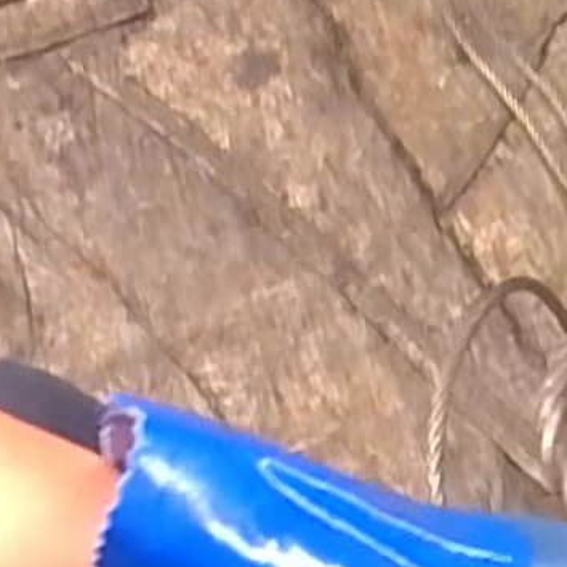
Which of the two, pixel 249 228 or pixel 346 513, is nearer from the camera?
pixel 346 513

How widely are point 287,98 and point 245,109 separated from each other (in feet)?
0.141

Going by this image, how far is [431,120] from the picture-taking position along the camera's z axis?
987 mm

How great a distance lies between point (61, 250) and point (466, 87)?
0.418 meters

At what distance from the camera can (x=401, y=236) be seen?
3.117 ft

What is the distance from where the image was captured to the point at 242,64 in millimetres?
1051

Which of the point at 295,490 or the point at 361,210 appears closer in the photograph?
the point at 295,490

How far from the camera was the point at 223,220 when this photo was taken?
93.6cm

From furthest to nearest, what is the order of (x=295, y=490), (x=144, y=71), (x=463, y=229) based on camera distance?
(x=144, y=71) > (x=463, y=229) > (x=295, y=490)

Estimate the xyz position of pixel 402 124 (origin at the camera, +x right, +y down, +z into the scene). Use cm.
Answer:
(11.4, -15.2, 98.6)

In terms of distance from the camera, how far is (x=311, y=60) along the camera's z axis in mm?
1036

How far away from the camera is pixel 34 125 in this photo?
1.025m

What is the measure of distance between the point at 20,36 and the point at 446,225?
498 mm

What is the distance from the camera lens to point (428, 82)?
1.010 m

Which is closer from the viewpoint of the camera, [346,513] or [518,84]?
[346,513]

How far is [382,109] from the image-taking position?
990 mm

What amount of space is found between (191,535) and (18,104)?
2.771ft

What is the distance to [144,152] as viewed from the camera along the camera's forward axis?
100.1 cm

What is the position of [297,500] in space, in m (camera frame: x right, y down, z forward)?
(0.004, 0.056, 0.278)

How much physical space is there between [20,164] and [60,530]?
2.456 feet

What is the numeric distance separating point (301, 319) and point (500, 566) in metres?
0.632

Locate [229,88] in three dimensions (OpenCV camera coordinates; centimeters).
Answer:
(-5.4, -19.5, 103.5)

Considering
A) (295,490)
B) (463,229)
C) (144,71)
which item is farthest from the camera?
(144,71)
